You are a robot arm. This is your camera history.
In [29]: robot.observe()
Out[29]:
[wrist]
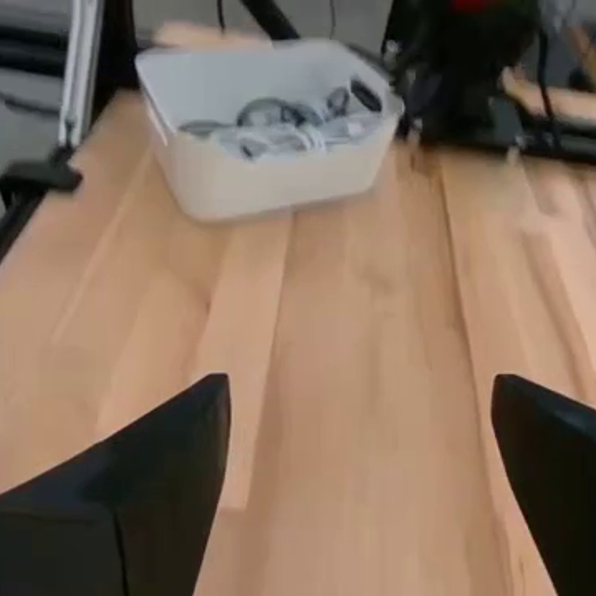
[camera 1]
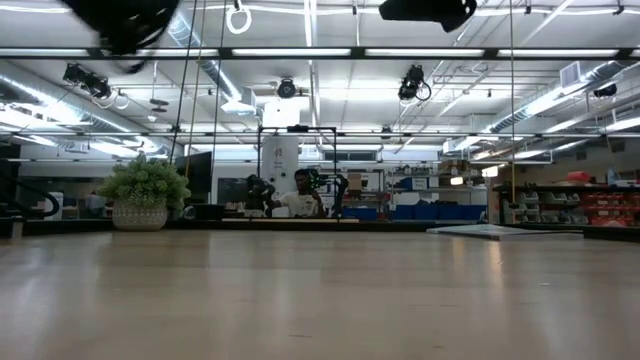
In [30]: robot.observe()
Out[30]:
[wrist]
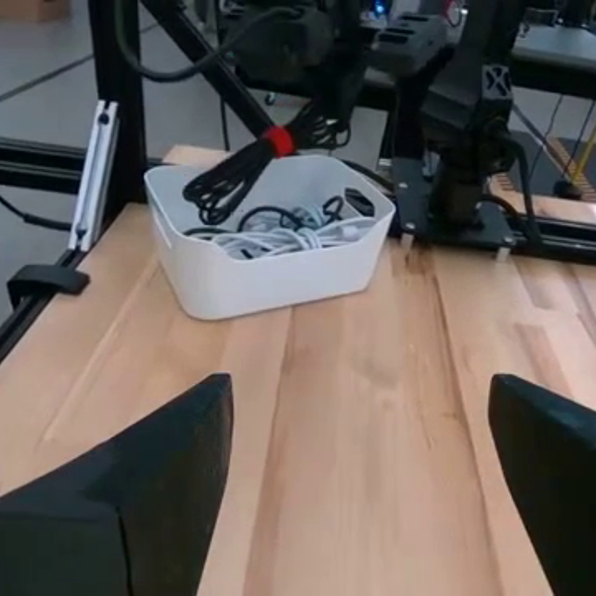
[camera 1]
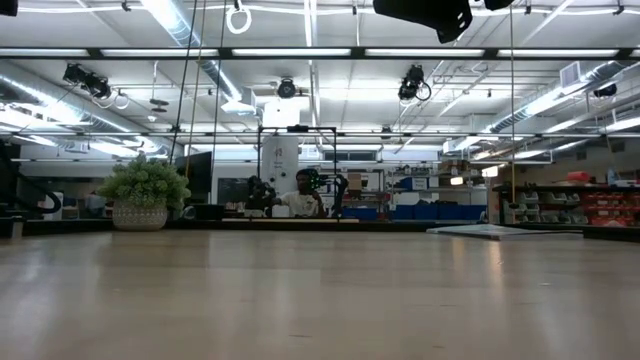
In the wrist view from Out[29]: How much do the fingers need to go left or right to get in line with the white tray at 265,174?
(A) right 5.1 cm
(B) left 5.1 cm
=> (B) left 5.1 cm
